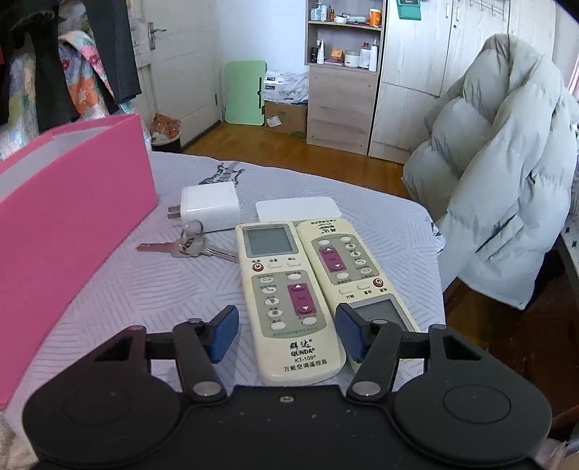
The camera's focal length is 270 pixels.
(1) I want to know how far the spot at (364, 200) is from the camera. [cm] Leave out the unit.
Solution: 30.1
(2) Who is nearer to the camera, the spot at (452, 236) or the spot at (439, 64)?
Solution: spot at (452, 236)
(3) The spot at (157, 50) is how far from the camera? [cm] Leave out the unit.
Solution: 120.5
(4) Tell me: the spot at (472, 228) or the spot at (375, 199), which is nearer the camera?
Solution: spot at (375, 199)
